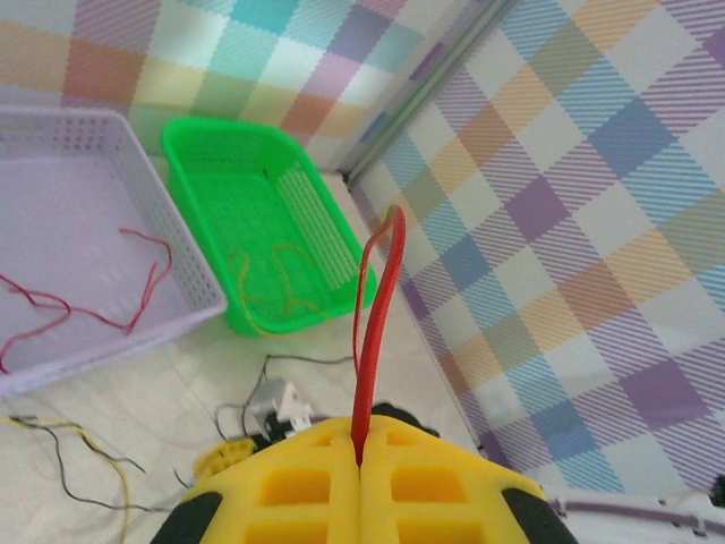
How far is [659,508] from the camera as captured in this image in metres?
0.355

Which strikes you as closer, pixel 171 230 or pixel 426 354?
pixel 171 230

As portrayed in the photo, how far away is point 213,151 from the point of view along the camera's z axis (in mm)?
742

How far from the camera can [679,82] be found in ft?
2.020

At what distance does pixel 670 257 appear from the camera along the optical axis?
64.2cm

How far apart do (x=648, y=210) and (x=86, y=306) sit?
785 mm

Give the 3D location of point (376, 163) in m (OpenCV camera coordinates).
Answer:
(0.048, -0.253, 1.028)

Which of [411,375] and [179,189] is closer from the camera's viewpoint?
[179,189]

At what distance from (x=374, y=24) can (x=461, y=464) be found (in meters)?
0.785

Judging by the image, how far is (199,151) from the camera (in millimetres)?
725

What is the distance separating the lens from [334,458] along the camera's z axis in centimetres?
7.3

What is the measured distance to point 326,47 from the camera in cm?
72.0

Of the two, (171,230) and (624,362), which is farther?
(624,362)

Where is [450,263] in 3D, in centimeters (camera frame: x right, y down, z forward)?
(19.3, -2.1, 91.3)

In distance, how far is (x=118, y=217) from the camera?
0.628 metres

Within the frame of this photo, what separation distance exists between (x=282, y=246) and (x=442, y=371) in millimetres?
398

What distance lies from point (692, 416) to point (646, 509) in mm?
379
